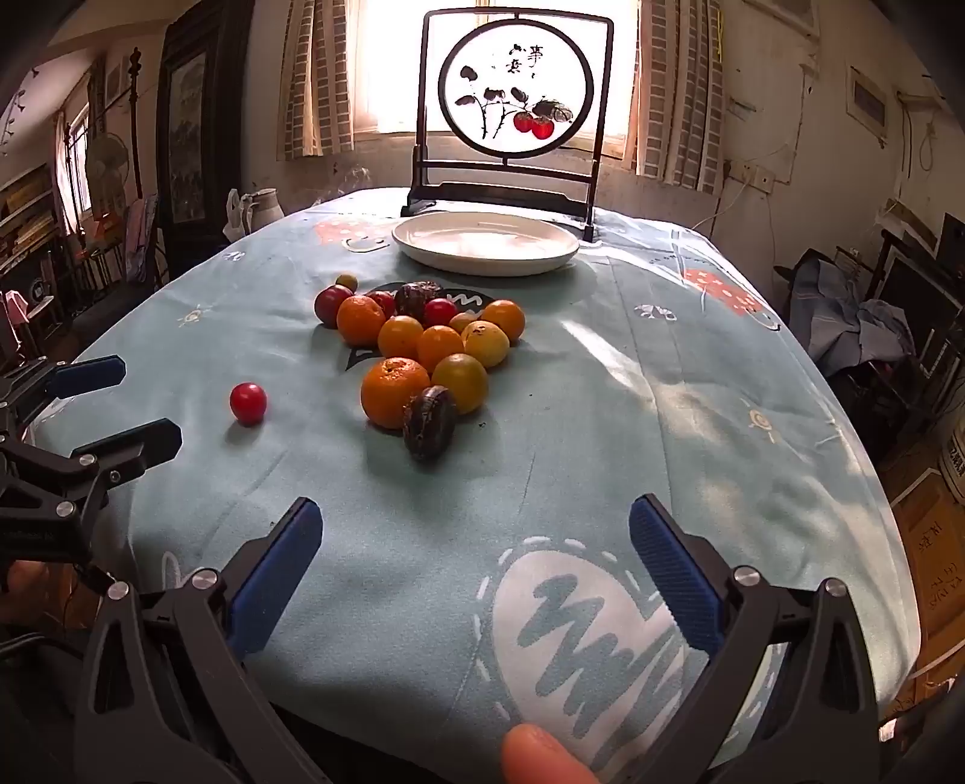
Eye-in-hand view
Please, the length of the dark passion fruit @ (429, 423)? Answer: 44 millimetres
